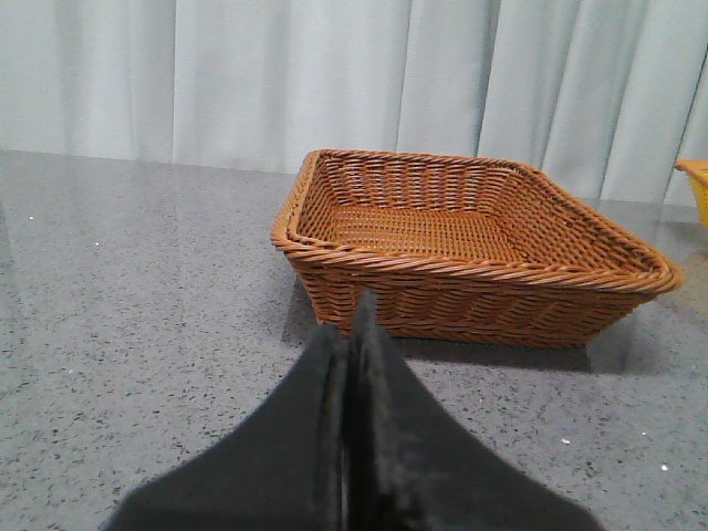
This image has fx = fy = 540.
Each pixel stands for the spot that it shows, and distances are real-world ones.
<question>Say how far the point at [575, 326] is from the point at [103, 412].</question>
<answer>10.4 in</answer>
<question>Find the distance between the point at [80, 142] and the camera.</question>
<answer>30.3 in</answer>
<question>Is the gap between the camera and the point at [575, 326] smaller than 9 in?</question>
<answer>no</answer>
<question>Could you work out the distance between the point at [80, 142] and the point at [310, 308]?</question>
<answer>22.1 in</answer>
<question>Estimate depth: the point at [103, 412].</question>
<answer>10.1 in</answer>
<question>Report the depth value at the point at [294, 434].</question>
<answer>2.9 in</answer>
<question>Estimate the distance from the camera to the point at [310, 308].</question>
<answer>14.9 in</answer>
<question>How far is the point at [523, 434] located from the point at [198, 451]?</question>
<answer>6.0 in</answer>
